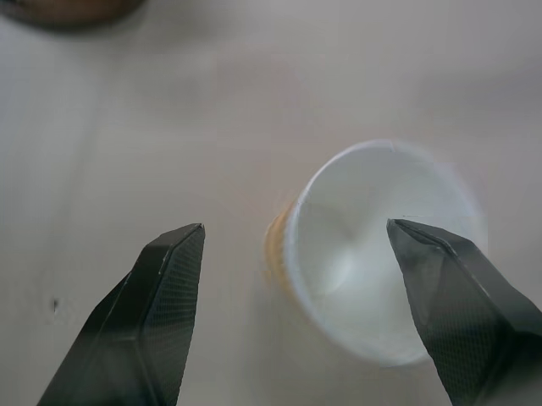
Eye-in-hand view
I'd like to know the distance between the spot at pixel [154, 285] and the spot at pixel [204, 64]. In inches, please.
6.5 inches.
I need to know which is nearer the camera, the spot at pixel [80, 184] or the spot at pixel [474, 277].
The spot at pixel [474, 277].
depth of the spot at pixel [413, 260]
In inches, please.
3.4 inches.
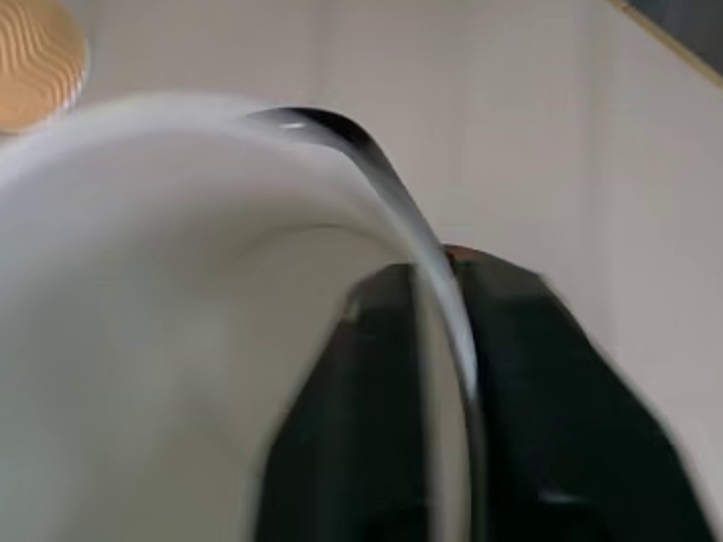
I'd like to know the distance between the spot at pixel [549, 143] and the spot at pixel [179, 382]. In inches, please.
6.1 inches.
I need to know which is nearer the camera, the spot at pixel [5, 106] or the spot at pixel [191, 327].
The spot at pixel [191, 327].
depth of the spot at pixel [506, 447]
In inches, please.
2.6 inches.
